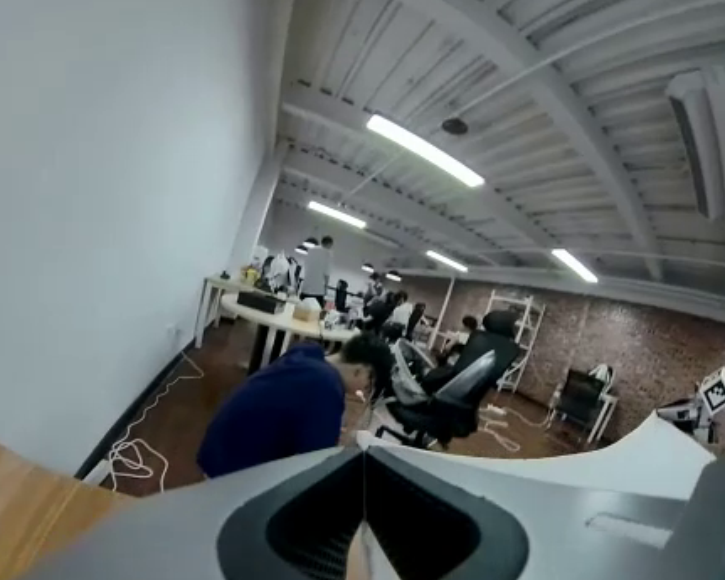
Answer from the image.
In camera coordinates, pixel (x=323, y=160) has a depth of 4.03 m.
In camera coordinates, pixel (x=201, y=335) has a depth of 2.33 m.
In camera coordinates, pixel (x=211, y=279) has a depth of 2.29 m.
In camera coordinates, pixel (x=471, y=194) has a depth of 3.21 m.
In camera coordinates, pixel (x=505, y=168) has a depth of 2.77 m.
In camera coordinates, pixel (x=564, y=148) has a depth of 1.99 m.
